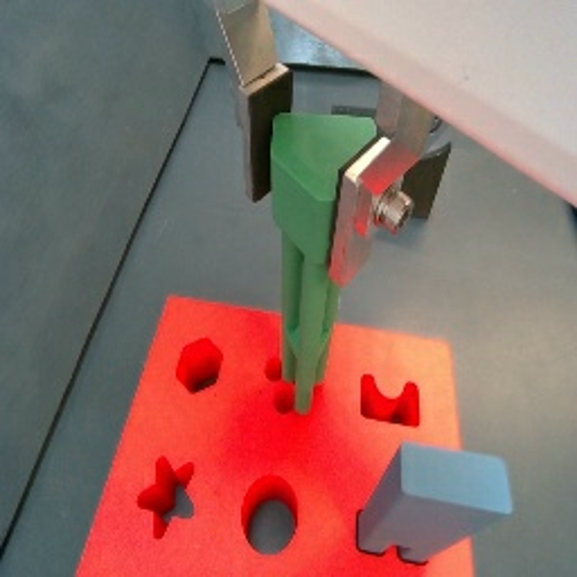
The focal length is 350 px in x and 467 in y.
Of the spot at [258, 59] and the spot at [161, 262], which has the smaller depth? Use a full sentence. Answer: Measured from the camera, the closer of the spot at [258, 59] and the spot at [161, 262] is the spot at [258, 59].
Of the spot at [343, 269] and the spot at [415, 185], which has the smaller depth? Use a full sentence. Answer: Measured from the camera, the closer of the spot at [343, 269] and the spot at [415, 185] is the spot at [343, 269].
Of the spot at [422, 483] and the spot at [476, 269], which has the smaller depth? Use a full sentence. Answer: Measured from the camera, the closer of the spot at [422, 483] and the spot at [476, 269] is the spot at [422, 483].
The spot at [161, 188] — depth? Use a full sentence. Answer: From where the picture was taken, the spot at [161, 188] is about 43.5cm away.
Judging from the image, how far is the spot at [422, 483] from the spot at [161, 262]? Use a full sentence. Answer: A straight line from the spot at [422, 483] to the spot at [161, 262] would be 31.8cm long.
